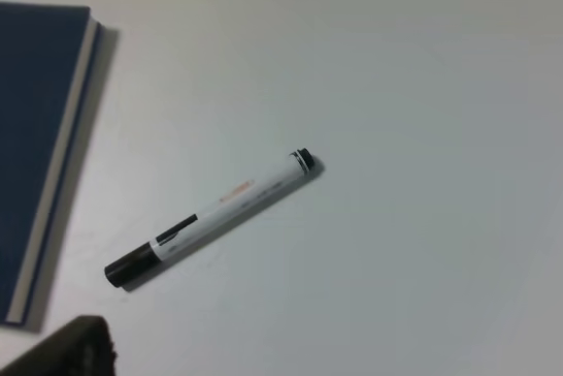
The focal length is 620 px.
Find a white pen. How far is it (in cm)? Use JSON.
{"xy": [253, 191], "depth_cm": 38.2}
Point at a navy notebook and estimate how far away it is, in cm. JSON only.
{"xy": [46, 40], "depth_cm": 41.1}
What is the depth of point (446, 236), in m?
0.38
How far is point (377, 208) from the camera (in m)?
0.39
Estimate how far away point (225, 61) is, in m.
0.42
